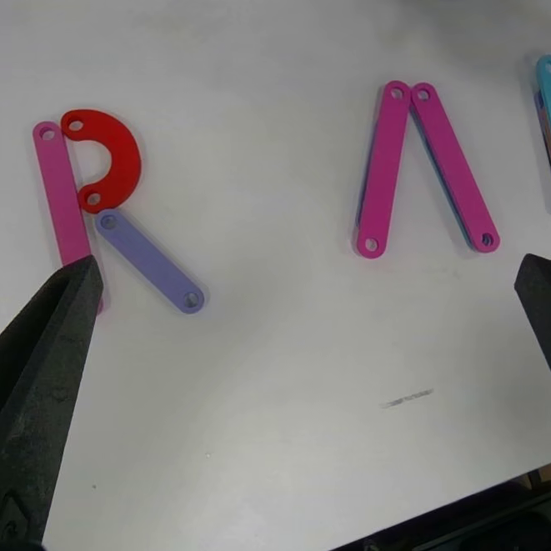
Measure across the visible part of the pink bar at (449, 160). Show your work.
Physical span ≈ 13.2 cm
Edges: (417, 84), (489, 252)
Span in pixels = sqrt((489 - 417)^2 + (252 - 84)^2) = 183 px
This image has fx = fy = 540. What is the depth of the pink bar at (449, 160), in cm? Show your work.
Distance from the camera = focal length * physical span / span in pixels = 540 * 13.2 / 183 = 39.0 cm
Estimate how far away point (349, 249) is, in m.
0.370
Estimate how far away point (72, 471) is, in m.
0.322
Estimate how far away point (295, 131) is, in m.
0.377
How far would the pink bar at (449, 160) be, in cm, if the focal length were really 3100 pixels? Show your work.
Distance from the camera = focal length * physical span / span in pixels = 3100 * 13.2 / 183 = 223.6 cm
